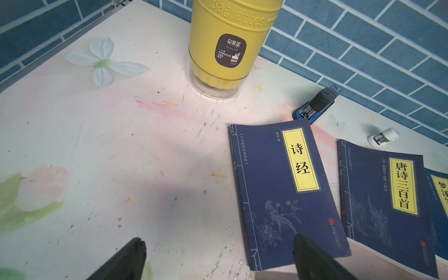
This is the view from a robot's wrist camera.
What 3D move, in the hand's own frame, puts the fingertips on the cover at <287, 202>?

9.3 centimetres right / 6.9 centimetres down / 9.8 centimetres forward

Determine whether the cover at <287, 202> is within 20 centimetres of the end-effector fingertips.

yes

